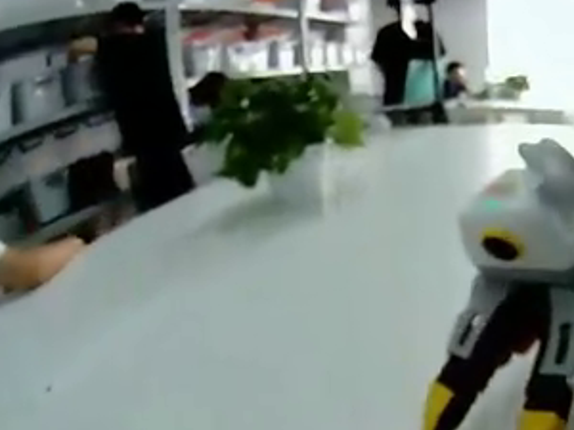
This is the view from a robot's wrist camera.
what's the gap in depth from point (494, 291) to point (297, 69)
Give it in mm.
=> 3276 mm.
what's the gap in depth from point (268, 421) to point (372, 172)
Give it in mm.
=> 772 mm.
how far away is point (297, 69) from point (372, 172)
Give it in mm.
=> 2715 mm.
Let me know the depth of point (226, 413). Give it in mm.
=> 326 mm.
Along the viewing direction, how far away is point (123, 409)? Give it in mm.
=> 362 mm.
